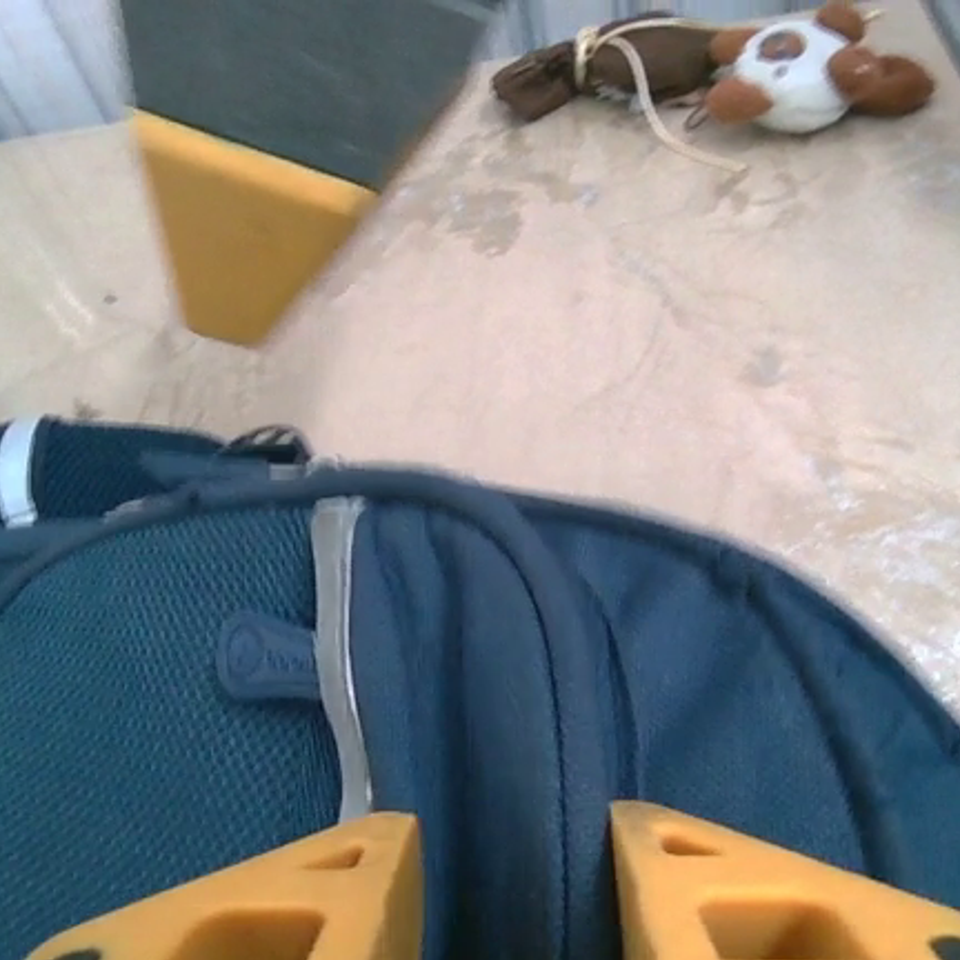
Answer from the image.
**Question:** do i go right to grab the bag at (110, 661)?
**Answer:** No.

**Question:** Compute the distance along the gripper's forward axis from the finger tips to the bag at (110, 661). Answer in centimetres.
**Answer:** About 5.6 centimetres.

